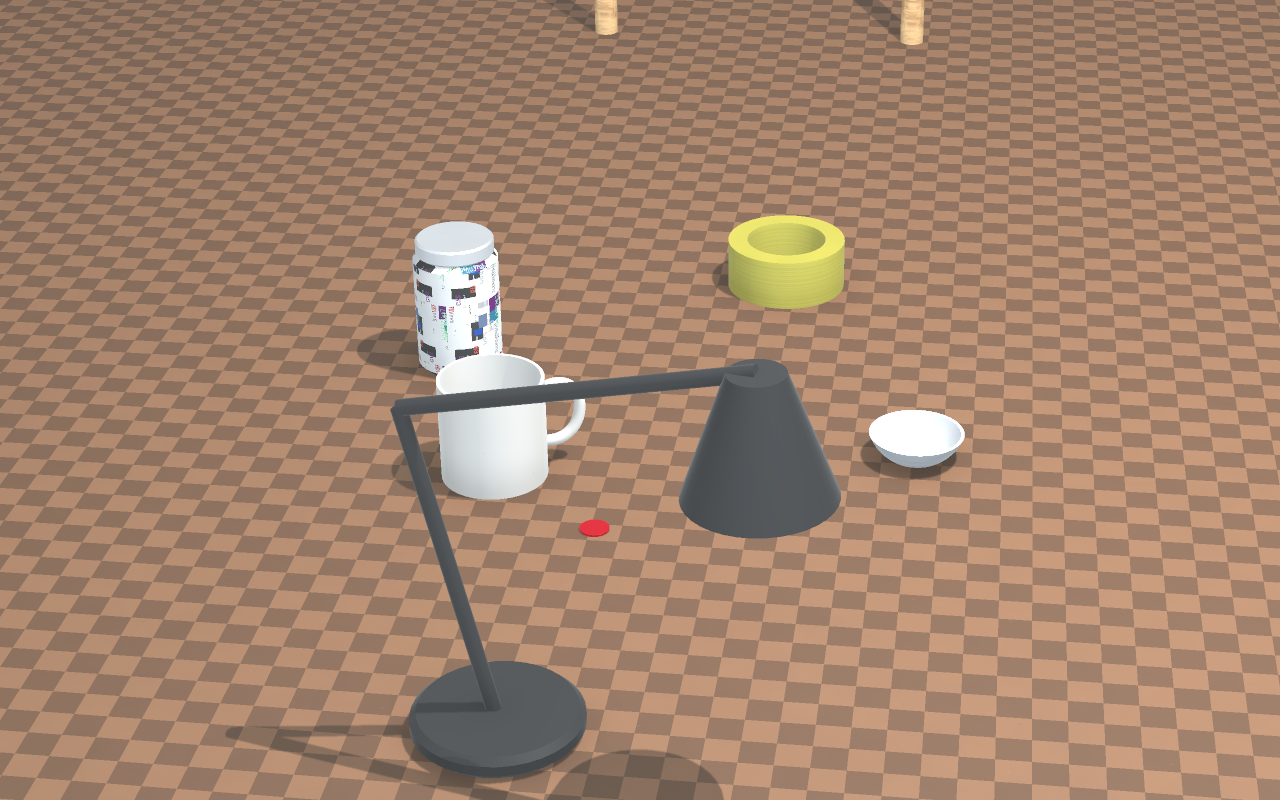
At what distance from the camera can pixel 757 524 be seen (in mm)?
1512

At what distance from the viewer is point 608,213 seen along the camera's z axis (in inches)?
99.01

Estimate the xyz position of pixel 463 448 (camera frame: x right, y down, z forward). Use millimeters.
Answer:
(-146, 40, 1986)

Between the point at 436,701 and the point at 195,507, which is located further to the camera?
the point at 195,507

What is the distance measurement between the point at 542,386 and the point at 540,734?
267 millimetres

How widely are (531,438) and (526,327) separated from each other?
1.013 ft

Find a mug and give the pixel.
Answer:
[497, 435]

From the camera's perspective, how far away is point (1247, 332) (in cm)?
224.9

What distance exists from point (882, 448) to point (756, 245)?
1.334ft

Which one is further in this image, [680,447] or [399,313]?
[399,313]

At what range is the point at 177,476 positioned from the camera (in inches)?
80.52

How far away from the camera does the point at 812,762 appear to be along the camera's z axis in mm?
1678

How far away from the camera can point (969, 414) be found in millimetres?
2118

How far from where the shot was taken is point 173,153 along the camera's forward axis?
2680mm

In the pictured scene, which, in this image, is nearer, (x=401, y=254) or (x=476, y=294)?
(x=476, y=294)

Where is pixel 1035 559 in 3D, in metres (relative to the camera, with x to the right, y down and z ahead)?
(0.314, 0.126, 1.906)

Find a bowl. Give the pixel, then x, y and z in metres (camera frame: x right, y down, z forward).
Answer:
(916,437), at (0.238, 0.032, 2.072)

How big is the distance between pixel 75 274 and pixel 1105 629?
1.13 m

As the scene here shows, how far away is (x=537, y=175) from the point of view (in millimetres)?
2607
